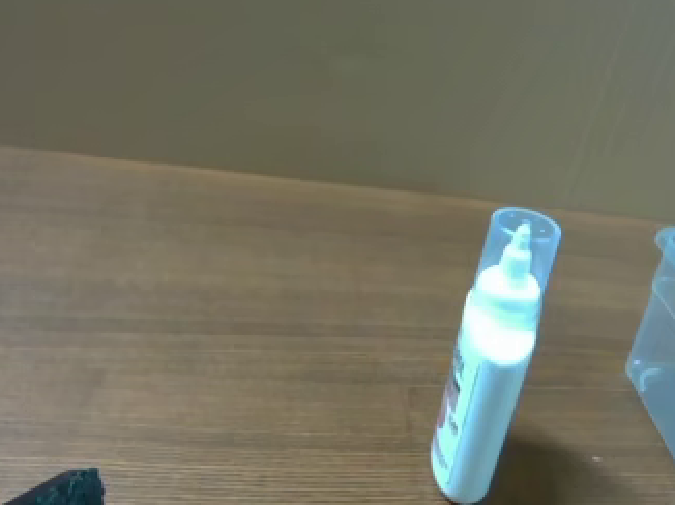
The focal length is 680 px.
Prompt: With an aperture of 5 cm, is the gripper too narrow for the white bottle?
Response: No.

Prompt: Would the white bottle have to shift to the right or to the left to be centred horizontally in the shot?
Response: Left.

